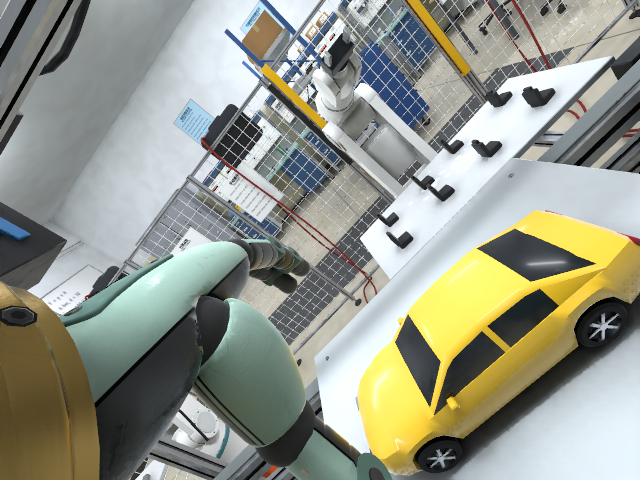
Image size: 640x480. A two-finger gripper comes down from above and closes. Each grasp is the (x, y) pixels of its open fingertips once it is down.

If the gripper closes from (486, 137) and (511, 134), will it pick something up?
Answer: No

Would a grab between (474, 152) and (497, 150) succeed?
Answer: Yes

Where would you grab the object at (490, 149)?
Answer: [[469, 161], [508, 135]]

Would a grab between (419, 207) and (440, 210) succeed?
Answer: No

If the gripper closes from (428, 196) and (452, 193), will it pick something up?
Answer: Yes

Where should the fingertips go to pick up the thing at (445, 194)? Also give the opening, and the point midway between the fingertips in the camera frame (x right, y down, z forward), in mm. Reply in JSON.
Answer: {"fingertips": [[429, 206], [457, 178]], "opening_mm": 70, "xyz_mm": [230, -88, 551]}

